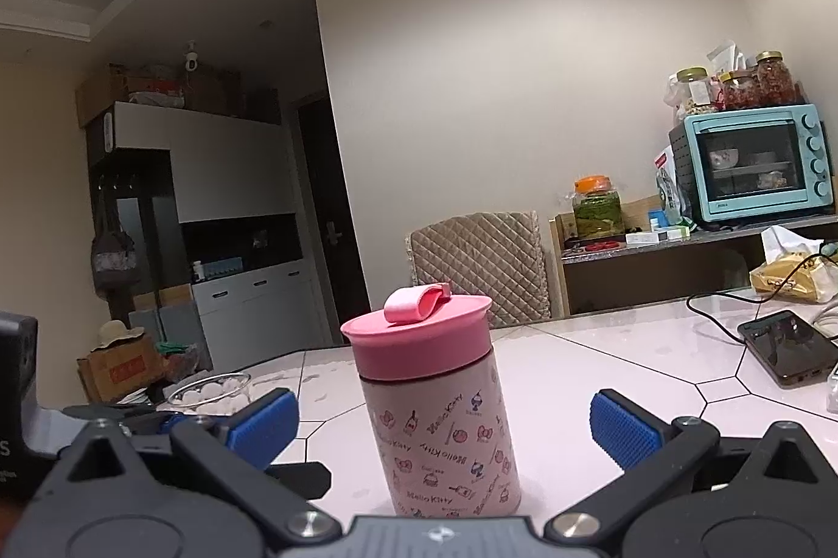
If the photo is rotated 90 degrees clockwise, which ends up farther right: the looped pink strap at (x=409, y=306) or the teal oven at (x=743, y=166)? the teal oven
To move the teal oven at (x=743, y=166) onto the spot of the pink cap at (x=426, y=330) by the shortest path, which way does it go in the image, left or right? left
In the camera image, which way does the gripper travel when it goes straight from the teal oven at (x=743, y=166) over to the looped pink strap at (x=409, y=306): left or right? left
